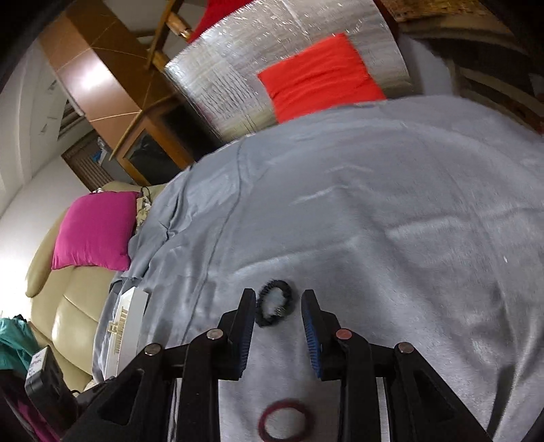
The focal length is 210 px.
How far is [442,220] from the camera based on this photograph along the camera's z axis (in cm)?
17.7

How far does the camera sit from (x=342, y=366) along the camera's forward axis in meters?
0.07

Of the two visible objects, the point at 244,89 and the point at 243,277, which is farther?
the point at 244,89

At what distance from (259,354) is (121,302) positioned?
18.68 inches

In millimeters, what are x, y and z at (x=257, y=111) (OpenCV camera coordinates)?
(-82, -603, 850)

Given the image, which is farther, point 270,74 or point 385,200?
point 270,74

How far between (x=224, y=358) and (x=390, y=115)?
52.5cm

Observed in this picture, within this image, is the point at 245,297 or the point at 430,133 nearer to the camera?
the point at 245,297

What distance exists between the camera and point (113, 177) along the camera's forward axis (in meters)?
3.44

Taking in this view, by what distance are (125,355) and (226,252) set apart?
31.9cm

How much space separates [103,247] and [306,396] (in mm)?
754

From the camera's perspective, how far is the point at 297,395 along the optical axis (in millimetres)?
154

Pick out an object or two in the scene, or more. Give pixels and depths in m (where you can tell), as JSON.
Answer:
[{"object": "black hair tie", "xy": [274, 307]}, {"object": "grey cloth", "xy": [391, 210], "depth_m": 0.226}]

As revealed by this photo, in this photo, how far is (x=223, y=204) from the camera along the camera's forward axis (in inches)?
21.03

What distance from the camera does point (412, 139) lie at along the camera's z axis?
280 mm

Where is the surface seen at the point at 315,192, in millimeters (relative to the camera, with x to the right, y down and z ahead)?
(67, -79, 338)

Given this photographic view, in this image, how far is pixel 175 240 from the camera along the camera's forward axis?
549mm

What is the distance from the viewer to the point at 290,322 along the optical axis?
21.4 cm
